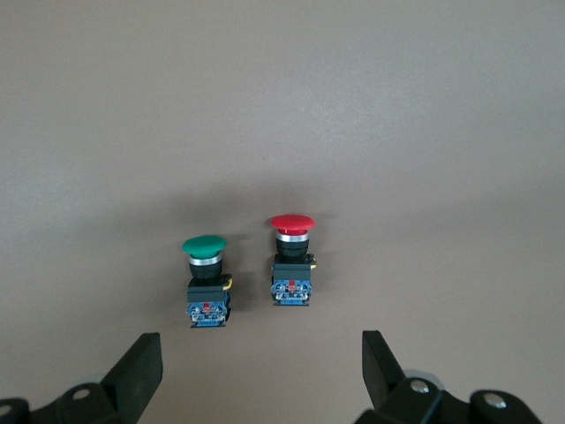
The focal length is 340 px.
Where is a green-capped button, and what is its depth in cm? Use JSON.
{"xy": [205, 246], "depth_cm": 29.9}
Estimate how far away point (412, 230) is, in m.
0.325
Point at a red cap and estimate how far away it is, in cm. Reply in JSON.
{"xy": [289, 224], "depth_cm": 29.7}
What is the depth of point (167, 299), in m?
0.332
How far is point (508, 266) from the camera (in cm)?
33.2
